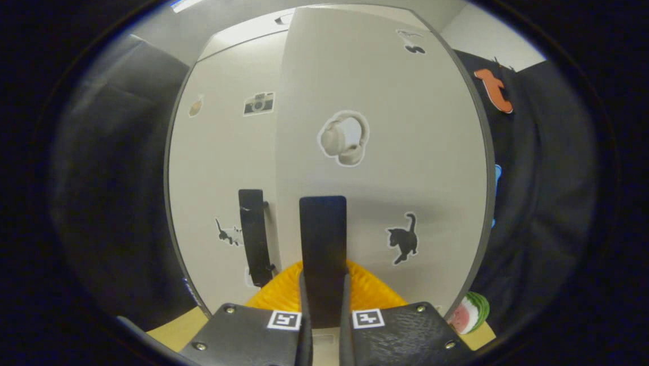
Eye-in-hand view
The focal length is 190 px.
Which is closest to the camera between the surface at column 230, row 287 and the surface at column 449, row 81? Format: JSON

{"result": "surface at column 449, row 81"}

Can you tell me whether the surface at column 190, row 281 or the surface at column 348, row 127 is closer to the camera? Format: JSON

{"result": "surface at column 348, row 127"}

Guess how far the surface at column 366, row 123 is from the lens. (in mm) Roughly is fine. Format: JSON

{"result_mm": 166}

